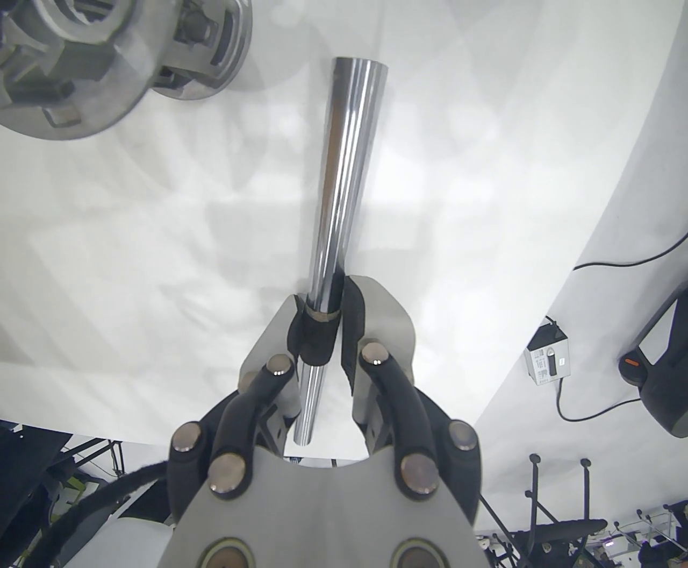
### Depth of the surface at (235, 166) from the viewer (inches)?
around 3.7 inches

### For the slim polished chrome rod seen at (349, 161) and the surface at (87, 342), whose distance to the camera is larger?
the surface at (87, 342)

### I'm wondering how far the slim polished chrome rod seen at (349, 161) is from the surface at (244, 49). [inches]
around 1.7 inches

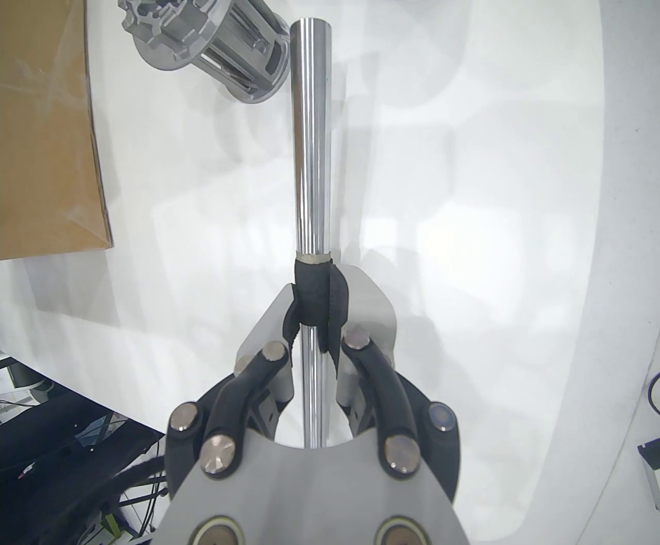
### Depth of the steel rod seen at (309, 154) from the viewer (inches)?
around 3.7 inches

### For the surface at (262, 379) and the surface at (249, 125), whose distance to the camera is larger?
the surface at (249, 125)

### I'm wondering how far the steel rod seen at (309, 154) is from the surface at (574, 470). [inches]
around 8.2 inches

